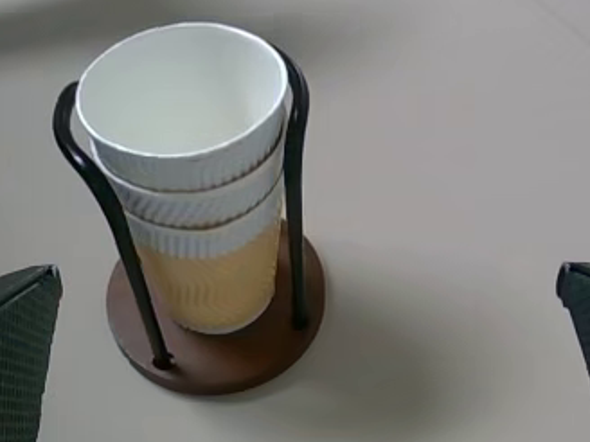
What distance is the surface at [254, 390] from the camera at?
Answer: 30.5 centimetres
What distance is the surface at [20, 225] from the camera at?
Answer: 36.7 centimetres
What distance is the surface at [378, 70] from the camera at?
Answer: 43.6 centimetres
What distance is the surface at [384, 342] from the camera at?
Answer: 31.9 centimetres
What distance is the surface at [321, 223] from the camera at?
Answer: 36.0 centimetres
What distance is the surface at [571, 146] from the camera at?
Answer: 39.0 centimetres
